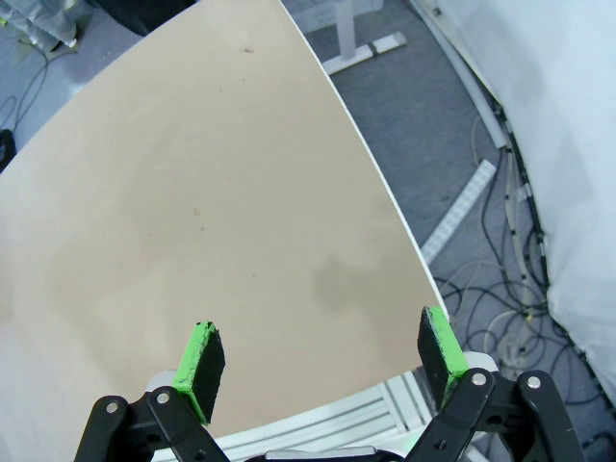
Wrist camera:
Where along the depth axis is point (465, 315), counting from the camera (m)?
~1.097 metres
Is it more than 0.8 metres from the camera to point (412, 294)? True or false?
False
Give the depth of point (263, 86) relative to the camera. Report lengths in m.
~0.419 metres
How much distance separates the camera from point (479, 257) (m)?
~1.091 metres
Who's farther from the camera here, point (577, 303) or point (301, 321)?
Point (577, 303)
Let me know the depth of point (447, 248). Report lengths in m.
~1.108 metres
